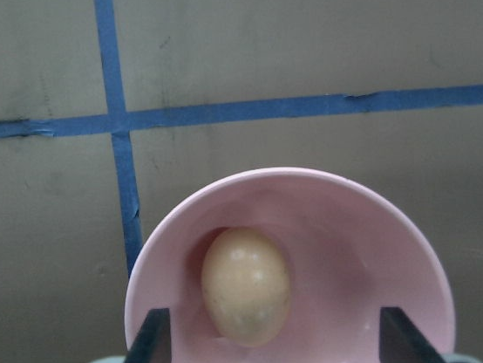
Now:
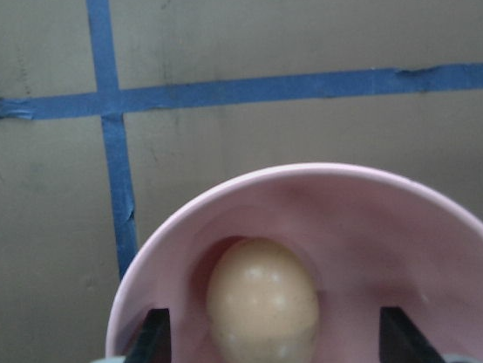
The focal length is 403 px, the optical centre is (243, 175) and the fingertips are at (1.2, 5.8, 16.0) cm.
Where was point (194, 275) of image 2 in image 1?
[190, 258]
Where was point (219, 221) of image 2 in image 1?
[209, 215]
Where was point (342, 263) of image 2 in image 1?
[306, 246]
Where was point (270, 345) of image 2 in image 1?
[253, 306]
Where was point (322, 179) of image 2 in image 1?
[287, 180]
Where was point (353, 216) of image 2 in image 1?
[313, 209]
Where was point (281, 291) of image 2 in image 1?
[259, 266]
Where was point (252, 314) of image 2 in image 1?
[238, 284]
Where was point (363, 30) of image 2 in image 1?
[318, 65]
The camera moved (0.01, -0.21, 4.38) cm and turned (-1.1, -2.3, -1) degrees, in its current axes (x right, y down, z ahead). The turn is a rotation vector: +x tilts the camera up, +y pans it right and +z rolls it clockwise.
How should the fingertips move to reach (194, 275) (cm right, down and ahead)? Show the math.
Same point in image 1: (190, 258)
Lens distortion: small
With the camera's turn undone = (190, 258) rotated by (1.1, 2.3, 1) degrees = (205, 249)
Shift in y = 249 - 275 = -26 px
Pixels from centre = 249 - 175 = 74 px
Depth = (focal length × move down - pixels from centre × move ahead) / shift = (403 × (-0.21) - 74 × 4.38) / (-26) = (-84.63 - 324.12) / (-26) = -408.75 / (-26) = 15.7 cm
Right of the camera = (x - centre x) × depth / focal length = (194 - 243) × 15.7 / 403 = -1.9 cm
Down from the camera = (y - centre y) × depth / focal length = (275 - 175) × 15.7 / 403 = 3.9 cm
From the fingertips = (right, down, depth) - fingertips = (-1.9, 3.9, 15.7) - (1.2, 5.8, 16.0) = (-3.1, -1.9, -0.3) cm
Is that point where the fingertips would close? no
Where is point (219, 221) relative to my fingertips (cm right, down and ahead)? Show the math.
Same point in image 1: (209, 215)
Lens distortion: small
With the camera's turn undone = (209, 215) rotated by (1.1, 2.3, 1) degrees = (225, 207)
Shift in y = 207 - 221 = -14 px
Pixels from centre = 207 - 175 = 32 px
Depth = (focal length × move down - pixels from centre × move ahead) / shift = (403 × (-0.21) - 32 × 4.38) / (-14) = (-84.63 - 140.16) / (-14) = -224.79 / (-14) = 16.1 cm
Right of the camera = (x - centre x) × depth / focal length = (219 - 243) × 16.1 / 403 = -1.0 cm
Down from the camera = (y - centre y) × depth / focal length = (221 - 175) × 16.1 / 403 = 1.8 cm
From the fingertips = (right, down, depth) - fingertips = (-1.0, 1.8, 16.1) - (1.2, 5.8, 16.0) = (-2.2, -4.0, 0.1) cm
Is that point where the fingertips would close? no
